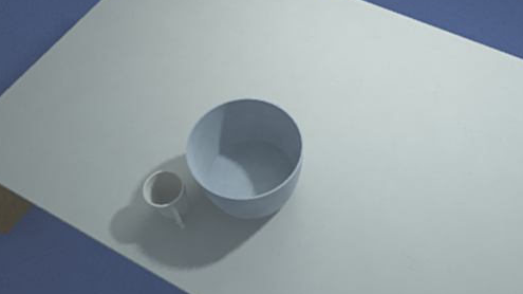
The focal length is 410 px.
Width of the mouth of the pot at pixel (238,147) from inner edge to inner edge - 23.9cm
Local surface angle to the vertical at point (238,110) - 3 degrees
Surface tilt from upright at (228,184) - 90 degrees
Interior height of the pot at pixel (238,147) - 14.5cm
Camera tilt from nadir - 31 degrees
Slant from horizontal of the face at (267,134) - 79 degrees
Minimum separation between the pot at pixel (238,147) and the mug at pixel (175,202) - 2.7cm
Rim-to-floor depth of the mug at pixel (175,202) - 8.6cm
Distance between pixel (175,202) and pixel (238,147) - 22.8cm
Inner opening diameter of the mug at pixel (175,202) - 8.0cm
